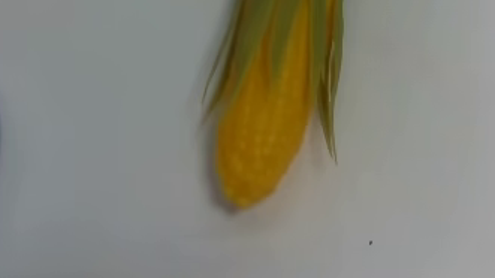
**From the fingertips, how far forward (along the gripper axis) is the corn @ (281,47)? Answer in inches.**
9.7

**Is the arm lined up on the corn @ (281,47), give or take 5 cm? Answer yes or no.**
No.

